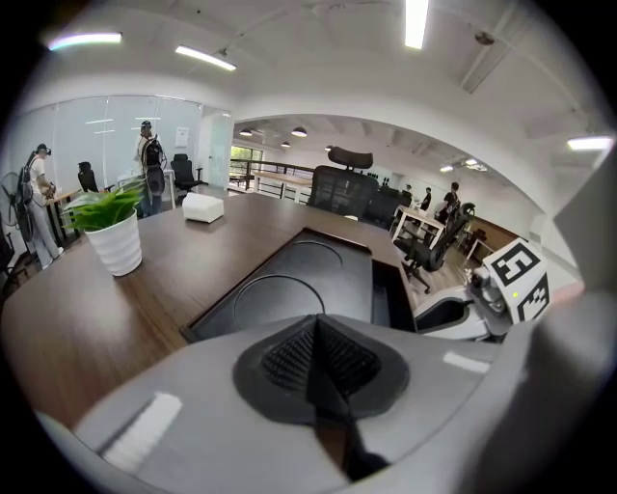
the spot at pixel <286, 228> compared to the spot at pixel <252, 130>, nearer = spot at pixel <286, 228>
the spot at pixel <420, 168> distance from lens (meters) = 3.1
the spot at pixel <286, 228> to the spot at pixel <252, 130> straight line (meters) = 5.5
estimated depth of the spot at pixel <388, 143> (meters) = 3.2
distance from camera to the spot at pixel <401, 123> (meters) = 1.8
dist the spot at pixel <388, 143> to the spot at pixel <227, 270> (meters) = 4.7
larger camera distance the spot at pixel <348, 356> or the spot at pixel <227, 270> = spot at pixel <227, 270>
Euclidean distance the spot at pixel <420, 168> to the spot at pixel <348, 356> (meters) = 4.8
